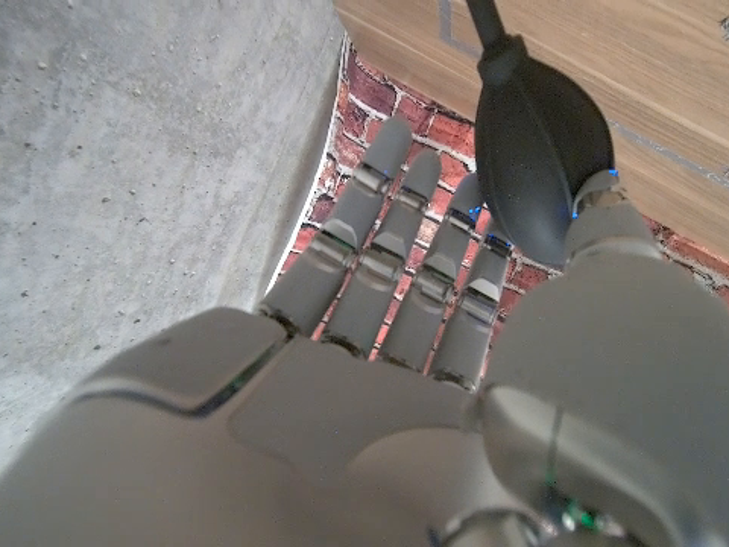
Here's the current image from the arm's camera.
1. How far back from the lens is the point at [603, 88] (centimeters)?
The depth is 38.1 centimeters.
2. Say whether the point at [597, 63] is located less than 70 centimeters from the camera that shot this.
yes
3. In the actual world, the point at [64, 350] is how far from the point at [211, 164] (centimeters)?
I'd say 28.4 centimeters.
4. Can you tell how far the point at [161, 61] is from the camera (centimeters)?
The depth is 41.3 centimeters.
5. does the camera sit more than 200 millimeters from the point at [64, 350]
yes
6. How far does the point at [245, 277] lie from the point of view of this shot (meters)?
It's about 0.765 meters away.
